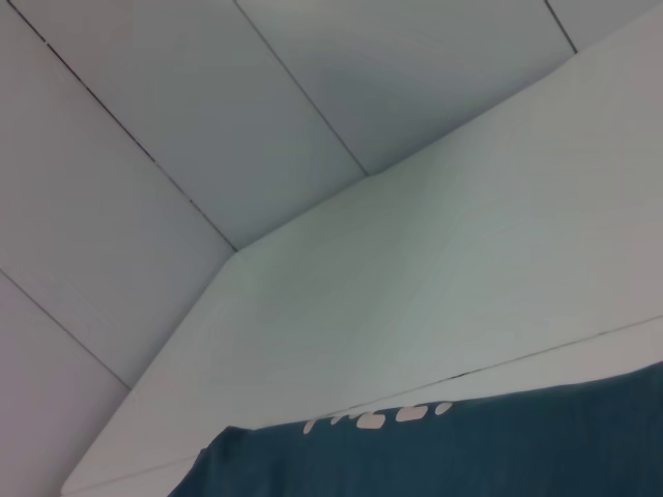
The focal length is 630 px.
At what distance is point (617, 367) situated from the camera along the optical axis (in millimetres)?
398

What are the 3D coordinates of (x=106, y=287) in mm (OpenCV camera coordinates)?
(-412, 64, 1127)

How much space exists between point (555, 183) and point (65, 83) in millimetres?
956

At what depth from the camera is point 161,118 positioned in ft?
3.955

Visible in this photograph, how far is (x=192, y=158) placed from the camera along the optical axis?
48.75 inches

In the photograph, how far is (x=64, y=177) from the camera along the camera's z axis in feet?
3.725

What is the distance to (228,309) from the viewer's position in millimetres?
1064

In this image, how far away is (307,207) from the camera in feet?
3.955

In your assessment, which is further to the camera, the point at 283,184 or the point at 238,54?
the point at 283,184

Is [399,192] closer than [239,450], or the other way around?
[239,450]

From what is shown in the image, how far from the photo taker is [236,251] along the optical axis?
1.350 metres

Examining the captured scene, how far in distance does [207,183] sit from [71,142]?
25.6cm

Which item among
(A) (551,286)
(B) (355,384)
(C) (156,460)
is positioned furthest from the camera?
(C) (156,460)

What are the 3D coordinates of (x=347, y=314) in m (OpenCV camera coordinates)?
(0.012, 0.073, 0.728)

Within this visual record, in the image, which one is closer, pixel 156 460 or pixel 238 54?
pixel 156 460

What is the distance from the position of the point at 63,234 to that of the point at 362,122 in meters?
0.552

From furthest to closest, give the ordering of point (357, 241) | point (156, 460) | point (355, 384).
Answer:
point (357, 241)
point (156, 460)
point (355, 384)

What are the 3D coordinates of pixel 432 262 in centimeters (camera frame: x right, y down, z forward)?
(10.4, 1.2, 68.6)

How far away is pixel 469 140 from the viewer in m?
0.911

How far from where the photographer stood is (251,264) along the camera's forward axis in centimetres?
118.7

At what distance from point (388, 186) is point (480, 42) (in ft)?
0.815

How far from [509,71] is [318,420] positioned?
0.593m

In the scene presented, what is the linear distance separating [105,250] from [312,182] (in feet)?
1.301
